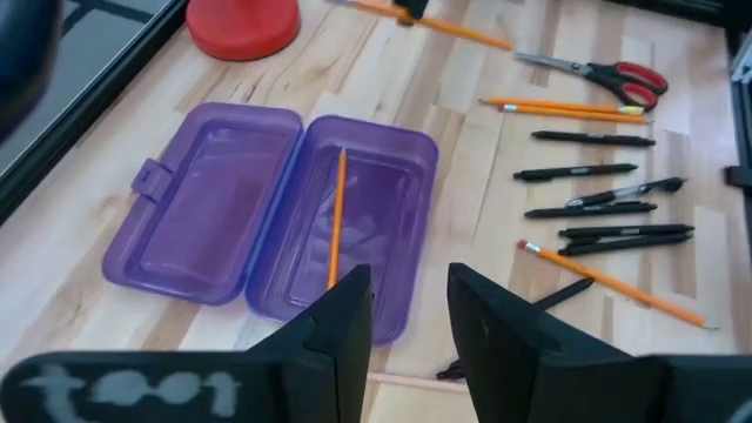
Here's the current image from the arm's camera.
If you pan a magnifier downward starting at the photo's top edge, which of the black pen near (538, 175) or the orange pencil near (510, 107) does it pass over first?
The orange pencil.
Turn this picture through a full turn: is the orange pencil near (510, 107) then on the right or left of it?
Right.
